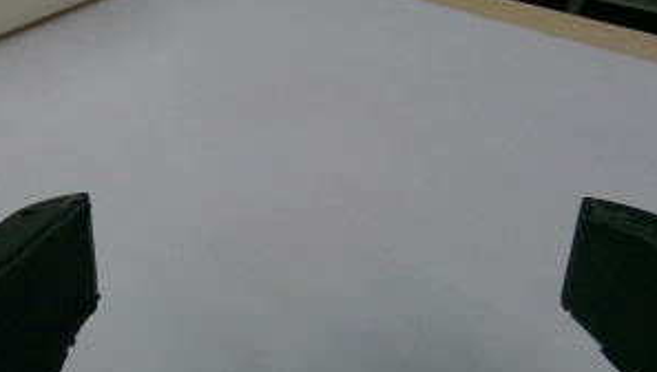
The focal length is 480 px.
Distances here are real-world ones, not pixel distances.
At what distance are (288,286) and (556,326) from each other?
0.10 meters

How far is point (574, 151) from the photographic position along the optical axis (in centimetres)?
25.9

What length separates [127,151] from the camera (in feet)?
0.80

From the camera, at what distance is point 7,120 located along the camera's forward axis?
25.9 cm

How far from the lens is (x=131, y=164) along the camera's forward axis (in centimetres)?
23.7

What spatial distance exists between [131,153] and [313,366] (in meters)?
0.14

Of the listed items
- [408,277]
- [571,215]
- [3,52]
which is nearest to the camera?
[408,277]

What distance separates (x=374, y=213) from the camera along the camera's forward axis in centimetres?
22.1

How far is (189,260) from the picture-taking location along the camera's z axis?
0.652 ft

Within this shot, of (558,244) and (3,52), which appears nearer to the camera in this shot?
(558,244)

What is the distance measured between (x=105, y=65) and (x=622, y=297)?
0.32 meters

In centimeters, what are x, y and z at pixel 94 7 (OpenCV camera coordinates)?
(-18.8, -14.3, 36.4)

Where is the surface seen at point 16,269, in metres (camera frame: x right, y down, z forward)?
(-0.043, 0.012, 0.063)

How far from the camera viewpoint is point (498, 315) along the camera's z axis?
0.617 feet

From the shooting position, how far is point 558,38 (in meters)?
0.35

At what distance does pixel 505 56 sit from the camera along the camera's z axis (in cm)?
32.9

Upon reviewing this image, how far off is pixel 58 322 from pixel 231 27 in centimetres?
31.1

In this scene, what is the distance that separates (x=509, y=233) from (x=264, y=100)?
5.98 inches

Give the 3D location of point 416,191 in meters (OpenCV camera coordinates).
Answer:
(0.041, 0.002, 0.231)

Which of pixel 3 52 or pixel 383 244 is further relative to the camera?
pixel 3 52

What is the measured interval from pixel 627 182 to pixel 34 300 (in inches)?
9.97

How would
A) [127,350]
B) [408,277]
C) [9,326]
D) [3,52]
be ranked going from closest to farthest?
1. [9,326]
2. [127,350]
3. [408,277]
4. [3,52]
